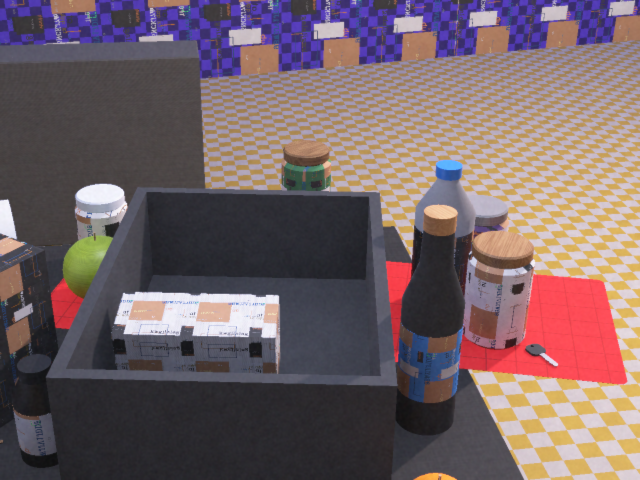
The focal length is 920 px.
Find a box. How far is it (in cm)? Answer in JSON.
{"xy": [197, 333], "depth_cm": 90.1}
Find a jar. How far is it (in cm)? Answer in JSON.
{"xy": [498, 289], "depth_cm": 100.6}
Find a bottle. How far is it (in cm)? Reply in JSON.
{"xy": [34, 412], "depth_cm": 83.3}
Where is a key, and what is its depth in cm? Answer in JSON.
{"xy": [541, 352], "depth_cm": 104.0}
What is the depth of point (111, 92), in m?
2.464
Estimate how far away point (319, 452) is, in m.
0.818
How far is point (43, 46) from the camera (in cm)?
252.2
